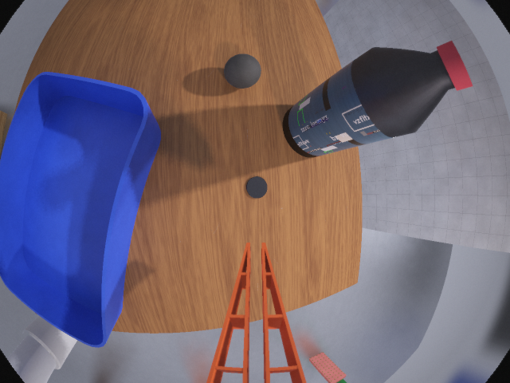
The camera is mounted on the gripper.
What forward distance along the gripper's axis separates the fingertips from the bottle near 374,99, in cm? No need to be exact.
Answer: 2
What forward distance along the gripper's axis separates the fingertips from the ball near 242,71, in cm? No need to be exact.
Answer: 11
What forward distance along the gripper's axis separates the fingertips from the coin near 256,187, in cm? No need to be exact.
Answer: 8
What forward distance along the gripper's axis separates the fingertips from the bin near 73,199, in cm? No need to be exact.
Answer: 2
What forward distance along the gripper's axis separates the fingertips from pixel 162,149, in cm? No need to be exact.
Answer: 8
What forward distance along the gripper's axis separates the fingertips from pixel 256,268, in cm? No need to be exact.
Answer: 4
